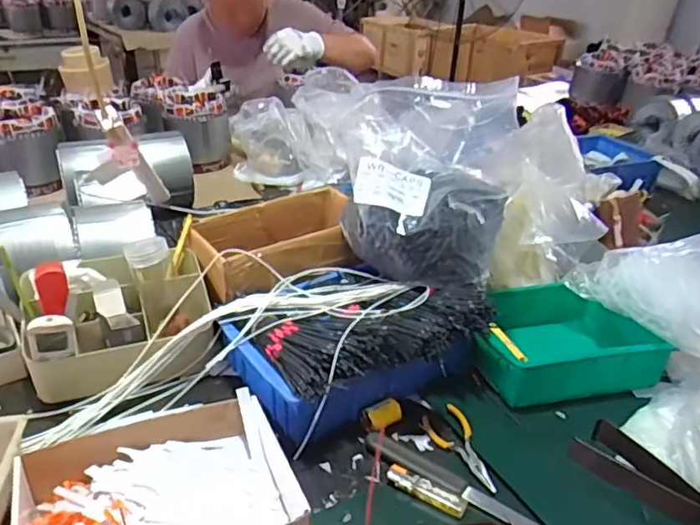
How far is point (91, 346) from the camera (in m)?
0.705
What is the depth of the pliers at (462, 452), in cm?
66.7
